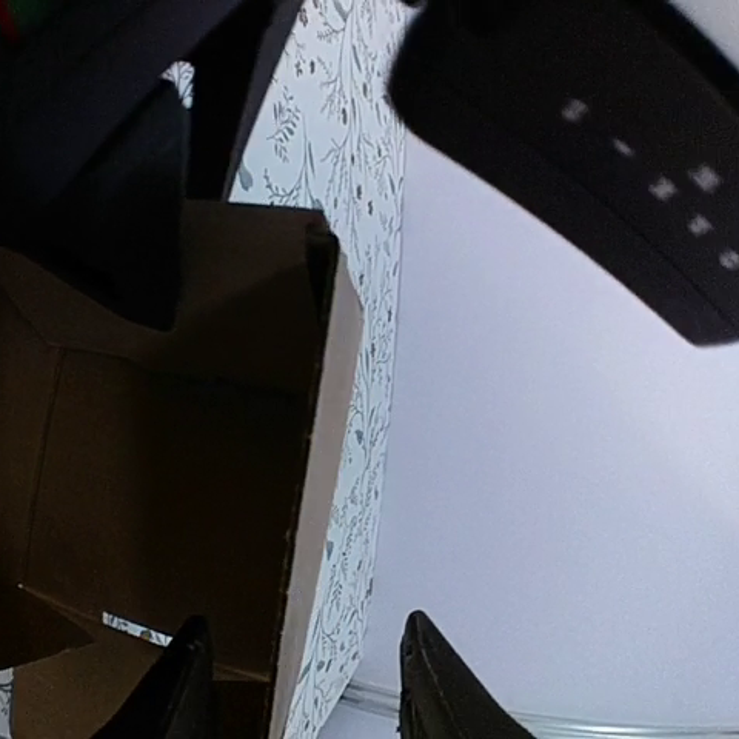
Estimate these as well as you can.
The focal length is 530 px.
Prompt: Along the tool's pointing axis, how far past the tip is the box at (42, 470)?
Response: ~6.9cm.

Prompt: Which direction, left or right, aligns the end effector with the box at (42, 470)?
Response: Left.

